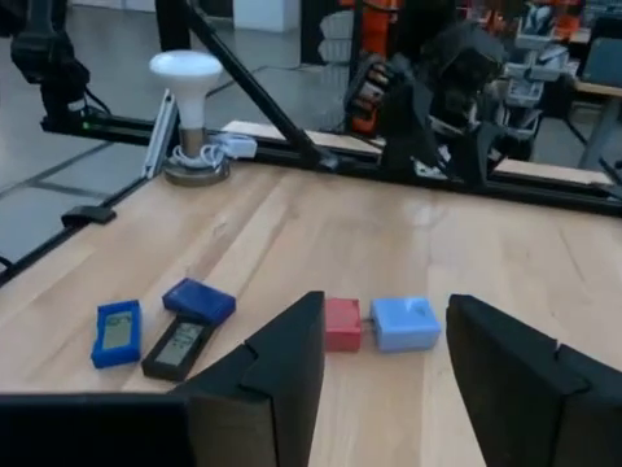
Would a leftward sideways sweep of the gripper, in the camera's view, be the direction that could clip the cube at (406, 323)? no
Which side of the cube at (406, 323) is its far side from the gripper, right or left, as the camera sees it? right
